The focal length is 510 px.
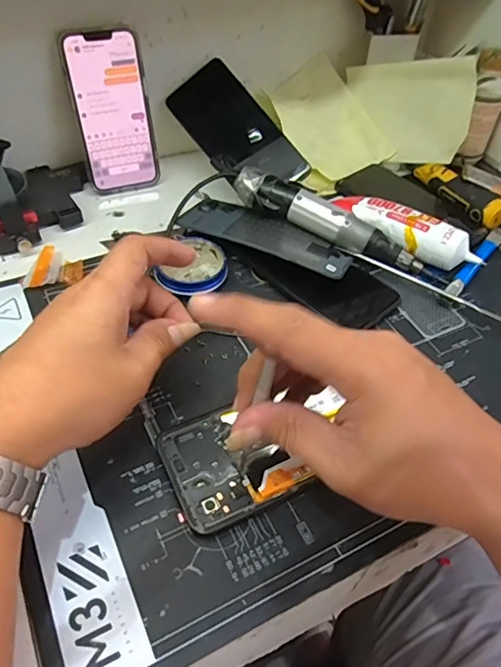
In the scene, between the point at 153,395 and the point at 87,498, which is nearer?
the point at 87,498

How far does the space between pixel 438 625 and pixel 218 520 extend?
0.353 meters

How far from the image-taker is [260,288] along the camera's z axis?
0.464 metres

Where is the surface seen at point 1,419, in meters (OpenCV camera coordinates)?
(-0.120, 0.042, 0.246)

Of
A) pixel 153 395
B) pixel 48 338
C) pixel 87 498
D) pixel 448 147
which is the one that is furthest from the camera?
pixel 448 147

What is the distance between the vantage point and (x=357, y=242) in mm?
483

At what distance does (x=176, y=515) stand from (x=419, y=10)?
584mm

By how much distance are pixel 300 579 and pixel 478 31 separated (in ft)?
1.995

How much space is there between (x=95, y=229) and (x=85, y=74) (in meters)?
0.143

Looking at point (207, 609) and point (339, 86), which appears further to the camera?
point (339, 86)

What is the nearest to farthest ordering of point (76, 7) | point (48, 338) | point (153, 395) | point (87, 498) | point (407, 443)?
1. point (407, 443)
2. point (48, 338)
3. point (87, 498)
4. point (153, 395)
5. point (76, 7)

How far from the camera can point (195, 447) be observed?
34.6 cm

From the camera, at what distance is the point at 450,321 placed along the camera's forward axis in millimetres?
448

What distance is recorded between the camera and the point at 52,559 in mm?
300

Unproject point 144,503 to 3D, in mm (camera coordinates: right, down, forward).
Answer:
(-68, 109, 327)

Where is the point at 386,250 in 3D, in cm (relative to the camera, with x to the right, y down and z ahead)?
(12.7, -7.8, 48.2)

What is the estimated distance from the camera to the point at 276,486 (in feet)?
1.079

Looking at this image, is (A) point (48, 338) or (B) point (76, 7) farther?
(B) point (76, 7)

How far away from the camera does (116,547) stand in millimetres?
308

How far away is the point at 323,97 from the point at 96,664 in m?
0.604

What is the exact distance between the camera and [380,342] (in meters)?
0.245

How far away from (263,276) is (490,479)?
0.277 m

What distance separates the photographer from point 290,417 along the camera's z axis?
271mm
